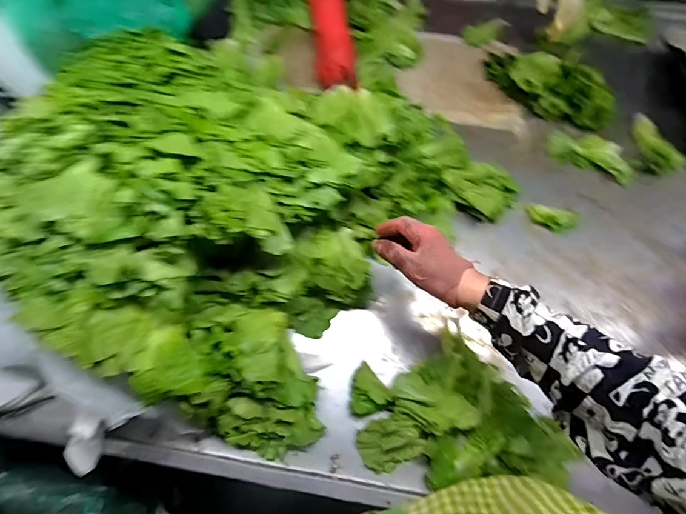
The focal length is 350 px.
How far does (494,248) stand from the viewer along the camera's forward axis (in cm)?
62.0

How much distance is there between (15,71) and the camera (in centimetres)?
62.1

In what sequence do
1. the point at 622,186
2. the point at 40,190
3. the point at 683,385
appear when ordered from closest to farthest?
the point at 683,385
the point at 40,190
the point at 622,186

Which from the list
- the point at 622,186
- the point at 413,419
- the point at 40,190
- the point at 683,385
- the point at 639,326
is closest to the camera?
the point at 683,385

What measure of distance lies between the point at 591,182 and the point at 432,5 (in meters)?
0.602

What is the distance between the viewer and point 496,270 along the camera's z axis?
24.06 inches

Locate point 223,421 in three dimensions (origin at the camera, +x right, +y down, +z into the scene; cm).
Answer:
(-15.9, 22.0, 47.3)

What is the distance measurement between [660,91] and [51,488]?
1.539 metres

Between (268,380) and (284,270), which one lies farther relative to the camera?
(284,270)

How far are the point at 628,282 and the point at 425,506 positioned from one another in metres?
0.544

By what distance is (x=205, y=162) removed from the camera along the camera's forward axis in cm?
38.9

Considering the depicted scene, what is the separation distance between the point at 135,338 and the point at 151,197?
177 mm

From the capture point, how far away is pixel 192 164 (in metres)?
0.386

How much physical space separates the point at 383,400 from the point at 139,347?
0.320 meters

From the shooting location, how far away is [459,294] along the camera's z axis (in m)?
0.389

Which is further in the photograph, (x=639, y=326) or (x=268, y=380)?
(x=639, y=326)

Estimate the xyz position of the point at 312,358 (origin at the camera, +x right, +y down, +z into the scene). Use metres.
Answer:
(-0.048, 0.159, 0.555)

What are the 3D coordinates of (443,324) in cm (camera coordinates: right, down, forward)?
(16.3, 11.0, 57.4)

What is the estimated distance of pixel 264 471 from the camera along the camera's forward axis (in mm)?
498

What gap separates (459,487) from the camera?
29.2 centimetres

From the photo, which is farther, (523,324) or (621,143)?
(621,143)

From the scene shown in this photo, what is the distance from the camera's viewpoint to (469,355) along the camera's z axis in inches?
20.76

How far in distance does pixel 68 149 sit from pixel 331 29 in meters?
0.528
